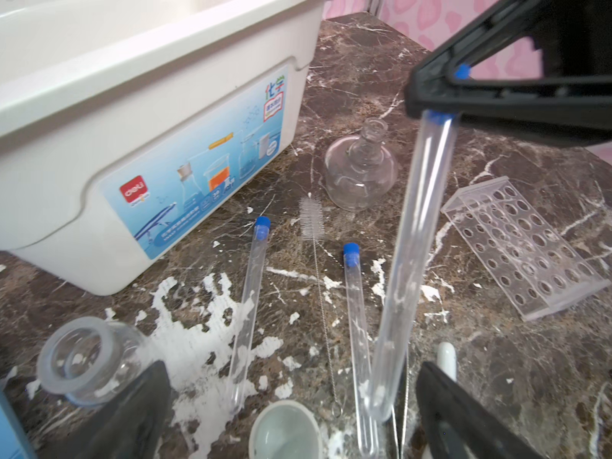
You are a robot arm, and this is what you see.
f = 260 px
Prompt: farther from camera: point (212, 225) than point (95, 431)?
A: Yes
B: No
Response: A

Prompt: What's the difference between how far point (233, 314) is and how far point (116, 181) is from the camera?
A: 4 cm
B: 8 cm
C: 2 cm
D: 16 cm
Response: B

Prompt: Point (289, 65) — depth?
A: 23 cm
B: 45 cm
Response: A

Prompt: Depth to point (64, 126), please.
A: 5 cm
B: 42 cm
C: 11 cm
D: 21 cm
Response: C

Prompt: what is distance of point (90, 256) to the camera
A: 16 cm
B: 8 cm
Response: A

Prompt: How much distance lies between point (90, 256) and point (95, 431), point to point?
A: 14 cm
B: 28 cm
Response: A

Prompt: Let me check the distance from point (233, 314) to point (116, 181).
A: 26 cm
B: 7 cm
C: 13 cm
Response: C

